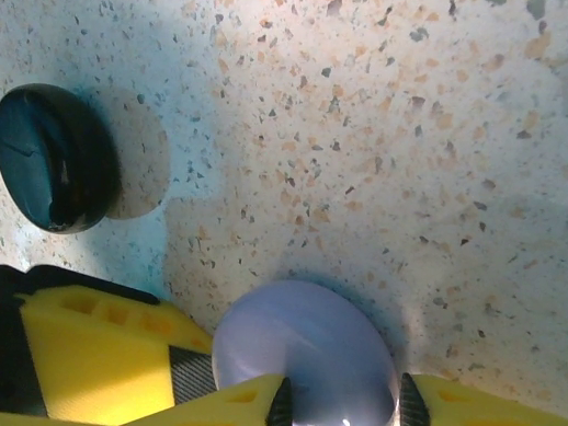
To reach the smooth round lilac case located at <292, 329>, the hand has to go left.
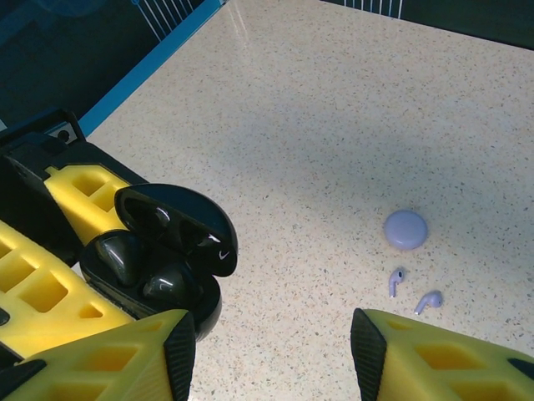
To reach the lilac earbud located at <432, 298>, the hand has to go right.
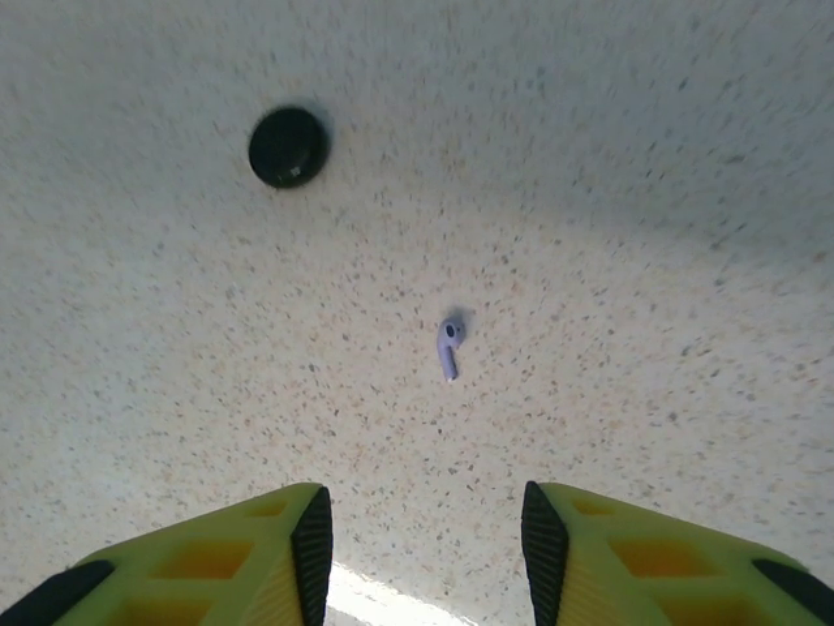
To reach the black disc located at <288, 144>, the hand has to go left.
